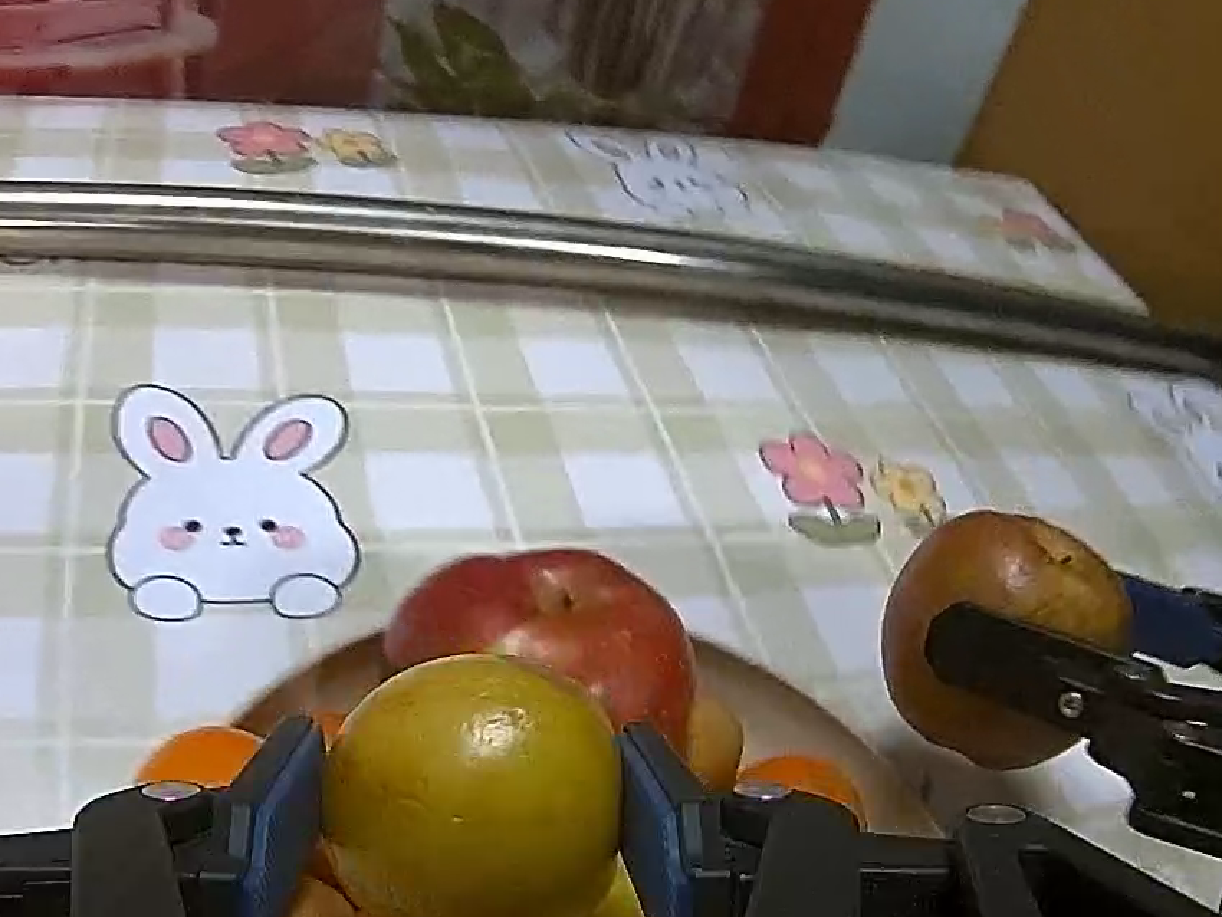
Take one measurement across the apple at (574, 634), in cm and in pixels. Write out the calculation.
Physical size ~ 6.0 cm
Opposite edges: (414, 587), (693, 669)
Size in pixels = sqrt((693 - 414)**2 + (669 - 587)**2) = 291 px
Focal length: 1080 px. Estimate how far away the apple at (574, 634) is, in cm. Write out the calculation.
Depth = focal length * physical size / size in pixels = 1080 * 6.0 / 291 = 22.3 cm
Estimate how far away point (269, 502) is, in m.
0.301
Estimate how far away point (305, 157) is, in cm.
45.4
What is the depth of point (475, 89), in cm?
72.7
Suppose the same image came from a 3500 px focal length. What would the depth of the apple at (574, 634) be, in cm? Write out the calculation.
Depth = focal length * physical size / size in pixels = 3500 * 6.0 / 291 = 72.2 cm
